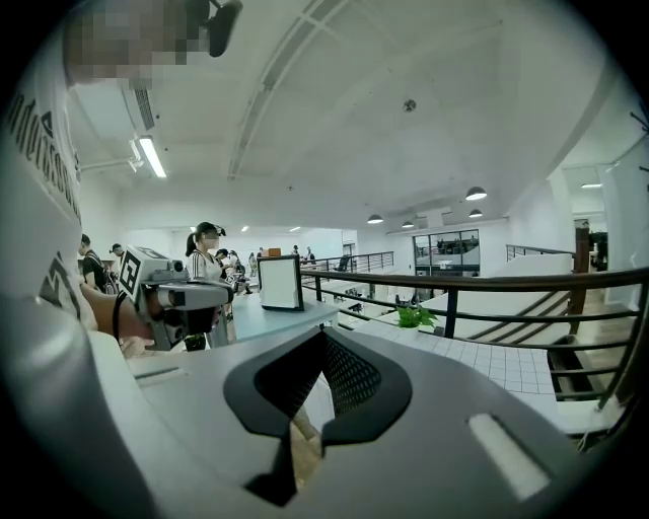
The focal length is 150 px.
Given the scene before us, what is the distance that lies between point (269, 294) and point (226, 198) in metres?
3.410

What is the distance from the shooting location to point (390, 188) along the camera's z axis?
187.33 inches

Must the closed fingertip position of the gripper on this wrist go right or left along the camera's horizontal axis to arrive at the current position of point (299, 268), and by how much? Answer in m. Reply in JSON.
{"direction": "left", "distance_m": 0.197}

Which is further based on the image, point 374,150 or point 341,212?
point 341,212

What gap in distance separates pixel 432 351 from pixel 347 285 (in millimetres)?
5063

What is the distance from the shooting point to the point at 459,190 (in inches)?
163.48

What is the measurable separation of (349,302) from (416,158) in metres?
5.512

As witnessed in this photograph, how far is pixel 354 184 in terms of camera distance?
4.612 meters

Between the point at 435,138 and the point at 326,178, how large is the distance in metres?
3.014

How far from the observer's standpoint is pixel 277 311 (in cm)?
123.7

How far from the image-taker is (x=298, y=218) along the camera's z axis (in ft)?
15.039

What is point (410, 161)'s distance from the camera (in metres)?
3.345

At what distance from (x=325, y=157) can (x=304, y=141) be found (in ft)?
2.496

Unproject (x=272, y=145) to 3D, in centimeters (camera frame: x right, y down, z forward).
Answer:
(-110.8, -223.1, 268.3)

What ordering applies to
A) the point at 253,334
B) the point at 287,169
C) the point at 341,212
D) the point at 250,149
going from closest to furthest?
the point at 253,334, the point at 250,149, the point at 287,169, the point at 341,212

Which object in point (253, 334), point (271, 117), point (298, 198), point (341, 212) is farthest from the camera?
point (341, 212)

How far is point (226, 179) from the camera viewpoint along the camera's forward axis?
10.689ft

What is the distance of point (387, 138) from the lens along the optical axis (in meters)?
2.679

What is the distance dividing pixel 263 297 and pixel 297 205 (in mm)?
3720

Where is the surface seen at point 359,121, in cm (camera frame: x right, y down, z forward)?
(62.9, -247.0, 229.4)

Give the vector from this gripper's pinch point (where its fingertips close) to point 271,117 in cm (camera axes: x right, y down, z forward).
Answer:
(-91.8, -236.4, 189.0)

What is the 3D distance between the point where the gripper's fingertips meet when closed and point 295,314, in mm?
1171

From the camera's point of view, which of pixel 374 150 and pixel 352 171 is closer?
pixel 374 150

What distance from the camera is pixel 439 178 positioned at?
3.872 m

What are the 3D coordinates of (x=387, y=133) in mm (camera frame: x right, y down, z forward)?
(1277, -2471, 2540)

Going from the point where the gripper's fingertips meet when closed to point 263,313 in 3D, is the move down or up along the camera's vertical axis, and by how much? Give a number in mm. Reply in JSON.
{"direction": "down", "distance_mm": 464}

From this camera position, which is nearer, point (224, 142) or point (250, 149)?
point (224, 142)
